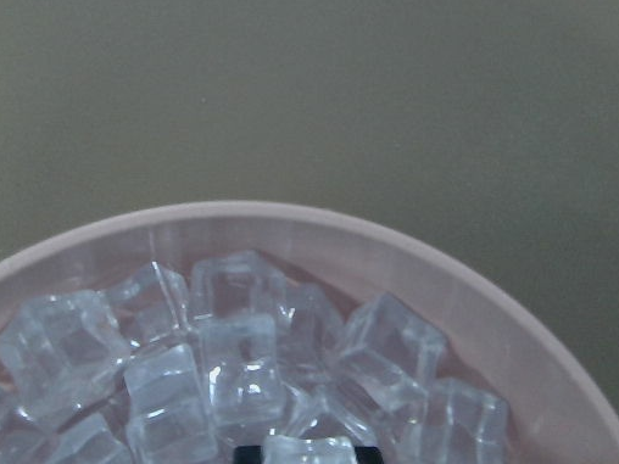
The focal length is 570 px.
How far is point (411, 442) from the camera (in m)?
0.162
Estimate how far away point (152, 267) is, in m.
0.160
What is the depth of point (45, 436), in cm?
15.2
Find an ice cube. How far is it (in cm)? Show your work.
Pixel: (392, 348)
Edge pixels: (347, 322), (427, 381)
Size in pixels = √((427 - 347)² + (381 - 322)²) = 99 px
True size ≈ 2.8 cm
Depth = focal length · true size / size in pixels = 570 · 2.8 / 99 = 16.1 cm
